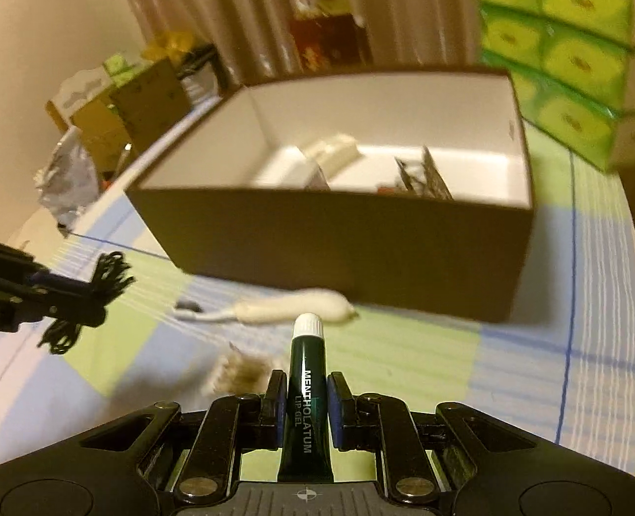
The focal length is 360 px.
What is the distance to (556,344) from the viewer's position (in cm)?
22.7

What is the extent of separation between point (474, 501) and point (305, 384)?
78 millimetres

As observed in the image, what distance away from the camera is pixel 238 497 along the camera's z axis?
5.1cm

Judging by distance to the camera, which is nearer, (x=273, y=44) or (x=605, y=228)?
(x=605, y=228)

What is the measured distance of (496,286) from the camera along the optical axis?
8.80 inches

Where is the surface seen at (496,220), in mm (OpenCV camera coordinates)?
(98, -22, 185)

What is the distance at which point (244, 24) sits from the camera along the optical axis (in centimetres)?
128.8

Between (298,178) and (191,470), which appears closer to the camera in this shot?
(191,470)

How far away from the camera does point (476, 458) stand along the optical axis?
0.194ft

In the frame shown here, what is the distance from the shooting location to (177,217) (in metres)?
0.30

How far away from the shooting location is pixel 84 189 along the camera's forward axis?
1046 millimetres

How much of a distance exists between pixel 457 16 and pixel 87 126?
4.056ft

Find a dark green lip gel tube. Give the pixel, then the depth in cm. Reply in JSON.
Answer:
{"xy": [305, 384], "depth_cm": 11.9}

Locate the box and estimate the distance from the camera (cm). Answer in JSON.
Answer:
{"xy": [346, 247], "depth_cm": 25.4}

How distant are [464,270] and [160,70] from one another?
1.32 m

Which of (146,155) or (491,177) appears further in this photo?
(146,155)

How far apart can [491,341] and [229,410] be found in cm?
22.3

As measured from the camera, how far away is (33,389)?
31.6 centimetres

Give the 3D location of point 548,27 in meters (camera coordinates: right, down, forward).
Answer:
(0.266, -0.274, 0.300)
